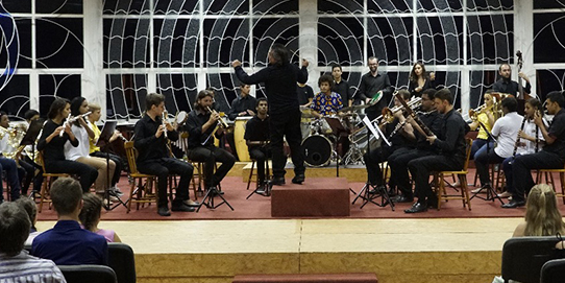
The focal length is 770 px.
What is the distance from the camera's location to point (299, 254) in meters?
5.88

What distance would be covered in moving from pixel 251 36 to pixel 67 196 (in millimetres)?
9595

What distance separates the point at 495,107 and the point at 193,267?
5630 mm

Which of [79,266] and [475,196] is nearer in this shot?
[79,266]

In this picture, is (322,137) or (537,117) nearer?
(537,117)

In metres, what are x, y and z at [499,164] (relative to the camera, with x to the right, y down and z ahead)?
(2.56, 0.27, 8.96)

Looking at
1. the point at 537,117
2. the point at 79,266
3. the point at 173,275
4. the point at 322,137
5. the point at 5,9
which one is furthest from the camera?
the point at 5,9

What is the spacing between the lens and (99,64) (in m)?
13.1

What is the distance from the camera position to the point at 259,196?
9.11m

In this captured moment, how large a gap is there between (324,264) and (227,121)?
6480 mm

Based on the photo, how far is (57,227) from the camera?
3876 mm

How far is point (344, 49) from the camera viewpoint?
1317cm

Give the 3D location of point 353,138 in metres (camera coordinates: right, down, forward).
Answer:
(0.99, -0.04, 10.60)

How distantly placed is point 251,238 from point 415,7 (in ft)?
25.0

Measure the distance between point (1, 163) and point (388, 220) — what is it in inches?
169

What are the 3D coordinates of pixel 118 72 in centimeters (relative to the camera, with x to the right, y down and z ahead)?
(-280, -118, 1313)

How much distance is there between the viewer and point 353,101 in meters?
12.6

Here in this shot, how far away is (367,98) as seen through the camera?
39.7 feet

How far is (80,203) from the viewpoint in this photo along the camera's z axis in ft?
12.8

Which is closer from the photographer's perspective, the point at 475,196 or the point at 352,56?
the point at 475,196

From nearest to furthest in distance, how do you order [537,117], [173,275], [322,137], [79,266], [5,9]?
1. [79,266]
2. [173,275]
3. [537,117]
4. [322,137]
5. [5,9]

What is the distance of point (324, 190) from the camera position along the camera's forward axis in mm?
7654

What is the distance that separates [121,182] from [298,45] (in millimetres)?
3951
